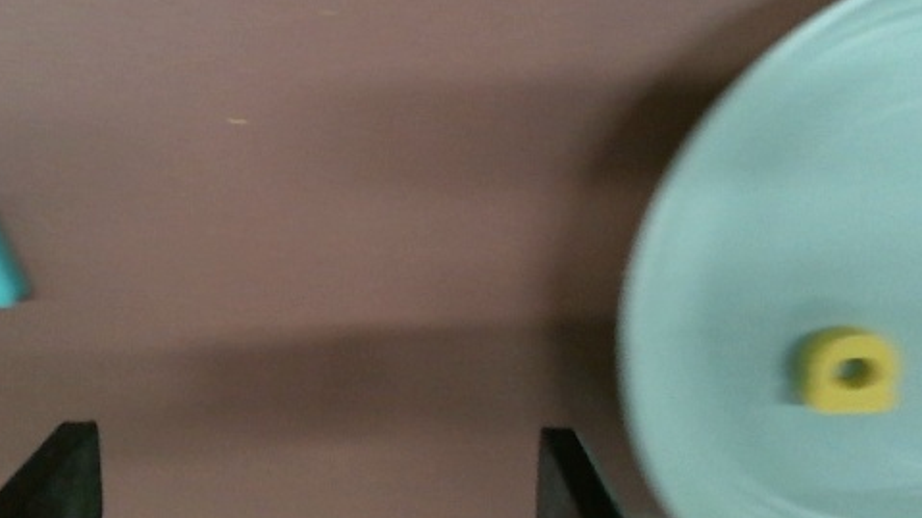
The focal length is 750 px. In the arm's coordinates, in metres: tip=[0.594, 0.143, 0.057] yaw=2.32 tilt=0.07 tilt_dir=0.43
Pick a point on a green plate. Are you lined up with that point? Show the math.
Green plate: at (820, 207)
Spot straight below the gripper: (340, 333)
Gap right in the picture ≈ 0.137 m
Gap up in the picture ≈ 0.039 m
Picture right, in the arm's axes = (cos(yaw), sin(yaw)) = (cos(2.32), sin(2.32)) = (-0.681, 0.732)
Picture up, in the arm's axes = (-sin(yaw), cos(yaw)) = (-0.732, -0.681)
Move = gap right × picture right + gap up × picture up = 0.137 × (-0.681, 0.732) + 0.039 × (-0.732, -0.681) = (-0.122, 0.074) m
Target = tip + move = (0.594, 0.143) + (-0.122, 0.074) = (0.472, 0.217) m
Distance to move = √((-0.122)² + 0.074²) = 0.143 m
Lined up (within 0.02 m)? 0.143 ≥ 0.02, so no
